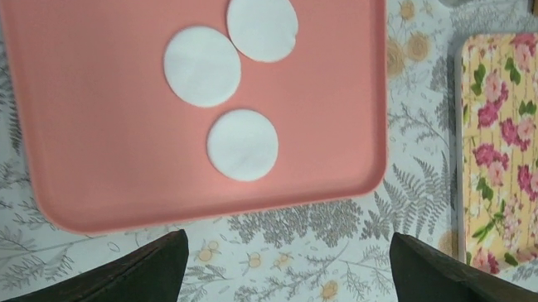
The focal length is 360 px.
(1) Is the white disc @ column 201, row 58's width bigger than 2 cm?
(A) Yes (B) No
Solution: (A) Yes
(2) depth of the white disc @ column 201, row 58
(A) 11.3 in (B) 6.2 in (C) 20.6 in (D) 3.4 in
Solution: (A) 11.3 in
